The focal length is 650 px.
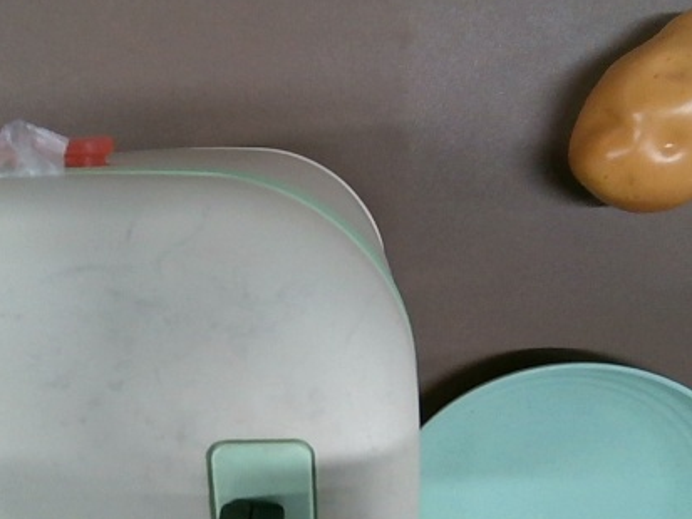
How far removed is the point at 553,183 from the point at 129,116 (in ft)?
0.677

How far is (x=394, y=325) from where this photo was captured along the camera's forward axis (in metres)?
0.157

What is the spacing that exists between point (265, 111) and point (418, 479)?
20.2cm

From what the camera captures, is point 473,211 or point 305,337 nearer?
point 305,337

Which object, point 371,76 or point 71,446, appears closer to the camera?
point 71,446

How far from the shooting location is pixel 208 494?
0.150m

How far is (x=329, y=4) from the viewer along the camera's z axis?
0.985 feet

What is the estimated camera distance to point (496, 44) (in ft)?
0.994

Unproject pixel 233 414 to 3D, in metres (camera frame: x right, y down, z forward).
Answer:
(-0.026, 0.036, 0.146)

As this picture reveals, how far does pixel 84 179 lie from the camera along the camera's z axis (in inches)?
6.14

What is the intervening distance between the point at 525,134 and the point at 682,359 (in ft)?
0.462

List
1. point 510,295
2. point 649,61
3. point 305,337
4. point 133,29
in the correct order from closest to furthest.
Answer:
point 305,337, point 649,61, point 133,29, point 510,295

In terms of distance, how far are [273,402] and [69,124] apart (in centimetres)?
23.0

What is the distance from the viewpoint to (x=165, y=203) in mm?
149

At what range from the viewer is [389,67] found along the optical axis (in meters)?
0.306

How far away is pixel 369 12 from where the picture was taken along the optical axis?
0.301m

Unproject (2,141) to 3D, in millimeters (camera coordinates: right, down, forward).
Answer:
(-88, -30, 161)

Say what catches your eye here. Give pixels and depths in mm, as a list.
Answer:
- pale green button (262, 477): 149 mm
